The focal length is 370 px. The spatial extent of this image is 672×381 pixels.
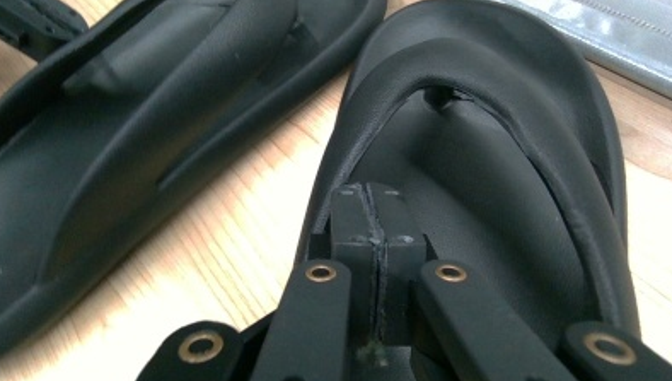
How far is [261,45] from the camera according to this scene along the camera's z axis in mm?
152

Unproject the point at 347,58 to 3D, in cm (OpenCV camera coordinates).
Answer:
(0.5, -6.6, 18.6)

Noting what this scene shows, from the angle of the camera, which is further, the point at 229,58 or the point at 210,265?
the point at 210,265

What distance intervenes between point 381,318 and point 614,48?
0.581 ft

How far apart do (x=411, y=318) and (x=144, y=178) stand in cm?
12.1

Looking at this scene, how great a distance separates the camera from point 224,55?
0.470ft

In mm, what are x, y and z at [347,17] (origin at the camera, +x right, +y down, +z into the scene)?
(6, -88, 189)

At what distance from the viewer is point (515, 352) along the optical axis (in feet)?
0.17

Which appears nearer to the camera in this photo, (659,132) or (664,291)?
(664,291)

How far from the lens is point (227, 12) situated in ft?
0.48

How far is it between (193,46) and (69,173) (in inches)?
3.32

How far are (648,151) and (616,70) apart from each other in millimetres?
41

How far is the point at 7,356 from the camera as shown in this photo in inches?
6.42

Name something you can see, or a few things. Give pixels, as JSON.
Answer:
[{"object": "strap", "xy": [348, 161]}]

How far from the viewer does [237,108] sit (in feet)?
0.55

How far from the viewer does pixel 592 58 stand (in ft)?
0.57

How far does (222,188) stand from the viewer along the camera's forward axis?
181mm
